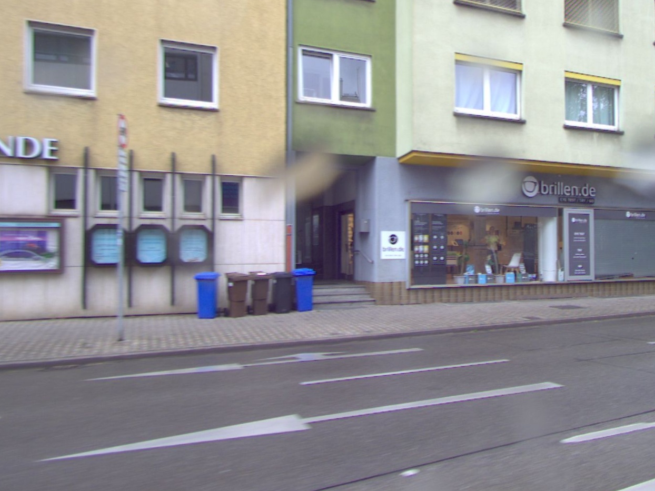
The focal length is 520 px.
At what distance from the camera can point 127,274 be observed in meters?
11.8

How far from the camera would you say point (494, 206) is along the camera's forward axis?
1450 cm

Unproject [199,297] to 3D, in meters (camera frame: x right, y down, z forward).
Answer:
(-2.72, 1.07, 11.68)

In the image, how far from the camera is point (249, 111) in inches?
496

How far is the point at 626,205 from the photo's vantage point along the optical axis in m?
15.9

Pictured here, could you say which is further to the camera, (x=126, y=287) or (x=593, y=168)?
(x=593, y=168)

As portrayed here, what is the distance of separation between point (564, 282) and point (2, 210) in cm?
1449

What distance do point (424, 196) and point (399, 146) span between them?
5.04 feet

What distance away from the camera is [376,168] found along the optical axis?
1358 cm

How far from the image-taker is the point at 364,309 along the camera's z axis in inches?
485

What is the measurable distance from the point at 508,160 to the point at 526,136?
0.80 m

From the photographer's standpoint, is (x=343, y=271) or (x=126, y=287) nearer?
(x=126, y=287)

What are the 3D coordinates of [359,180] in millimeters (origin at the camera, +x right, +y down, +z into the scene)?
(907, -1739, 14311)

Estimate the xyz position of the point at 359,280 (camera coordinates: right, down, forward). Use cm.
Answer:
(90, 92, 1419)

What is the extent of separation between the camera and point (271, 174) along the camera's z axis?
505 inches

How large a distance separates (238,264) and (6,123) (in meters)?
5.36

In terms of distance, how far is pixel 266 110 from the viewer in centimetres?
1275

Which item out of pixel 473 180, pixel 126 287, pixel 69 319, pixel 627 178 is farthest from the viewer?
pixel 627 178

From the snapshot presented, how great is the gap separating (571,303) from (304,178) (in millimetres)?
10057

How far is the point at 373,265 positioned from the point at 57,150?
7512mm

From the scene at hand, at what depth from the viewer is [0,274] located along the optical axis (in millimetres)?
11335

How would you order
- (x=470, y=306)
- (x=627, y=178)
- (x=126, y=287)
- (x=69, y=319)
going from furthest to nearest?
1. (x=627, y=178)
2. (x=470, y=306)
3. (x=126, y=287)
4. (x=69, y=319)
